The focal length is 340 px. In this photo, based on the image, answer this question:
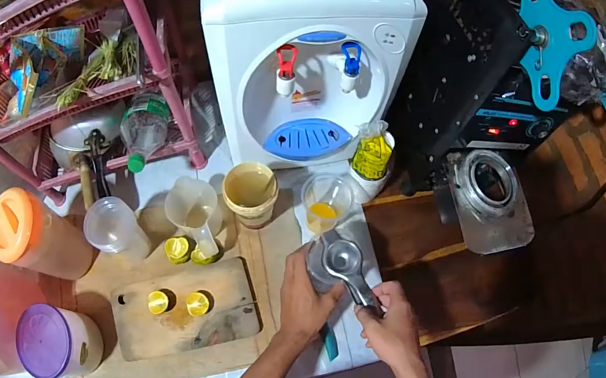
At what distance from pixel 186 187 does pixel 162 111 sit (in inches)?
6.33

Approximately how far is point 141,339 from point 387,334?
449mm

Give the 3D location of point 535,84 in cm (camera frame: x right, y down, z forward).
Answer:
(29.5, -14.1, 34.0)

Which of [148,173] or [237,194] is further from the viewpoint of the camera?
[148,173]

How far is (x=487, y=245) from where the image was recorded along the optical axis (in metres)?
0.527

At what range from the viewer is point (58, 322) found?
0.427 m

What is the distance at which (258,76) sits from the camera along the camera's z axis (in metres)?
0.490

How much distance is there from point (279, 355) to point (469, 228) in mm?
376

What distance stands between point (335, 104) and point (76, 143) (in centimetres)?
52.6

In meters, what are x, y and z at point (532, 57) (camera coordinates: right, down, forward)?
(0.294, -0.177, 0.337)

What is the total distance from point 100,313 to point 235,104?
0.481m

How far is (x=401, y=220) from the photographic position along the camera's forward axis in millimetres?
689

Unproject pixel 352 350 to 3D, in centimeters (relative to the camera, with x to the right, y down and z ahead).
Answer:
(9.7, 30.5, 58.5)

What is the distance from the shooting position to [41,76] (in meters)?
0.448

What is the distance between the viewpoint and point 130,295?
576mm

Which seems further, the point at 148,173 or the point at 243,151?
the point at 148,173

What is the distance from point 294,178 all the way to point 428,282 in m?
0.359

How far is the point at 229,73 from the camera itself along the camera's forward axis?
451 mm

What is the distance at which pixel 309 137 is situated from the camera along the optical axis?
65.9 cm

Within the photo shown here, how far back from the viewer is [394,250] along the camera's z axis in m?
0.672
